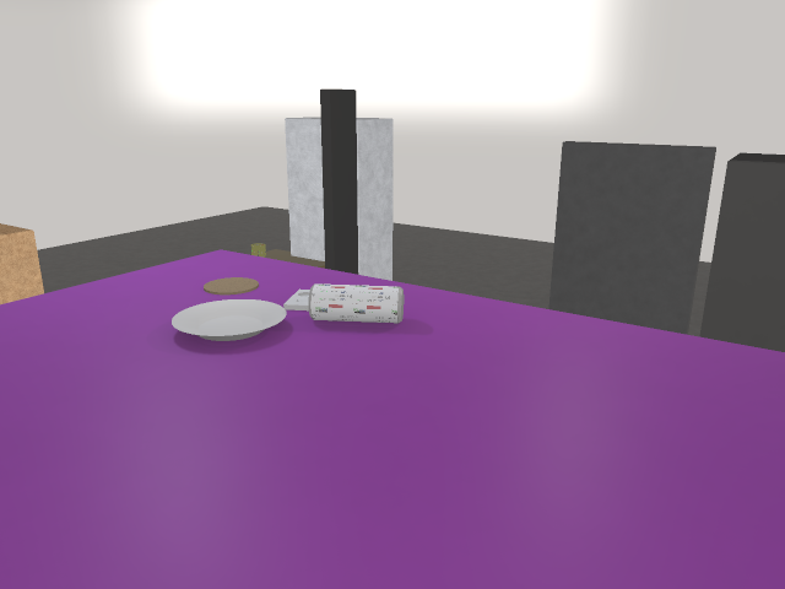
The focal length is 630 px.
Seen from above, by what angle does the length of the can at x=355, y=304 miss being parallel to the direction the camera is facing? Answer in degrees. roughly 84°
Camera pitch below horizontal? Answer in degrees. roughly 17°
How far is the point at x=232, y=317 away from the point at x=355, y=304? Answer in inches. roughly 7 inches
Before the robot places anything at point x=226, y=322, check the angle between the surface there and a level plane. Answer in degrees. roughly 1°
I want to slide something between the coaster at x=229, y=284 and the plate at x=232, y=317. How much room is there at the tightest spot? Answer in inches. roughly 4 inches
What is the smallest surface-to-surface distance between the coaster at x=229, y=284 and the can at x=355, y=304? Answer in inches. roughly 7 inches
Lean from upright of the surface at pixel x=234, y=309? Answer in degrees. roughly 66°
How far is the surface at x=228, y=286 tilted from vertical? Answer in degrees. roughly 89°
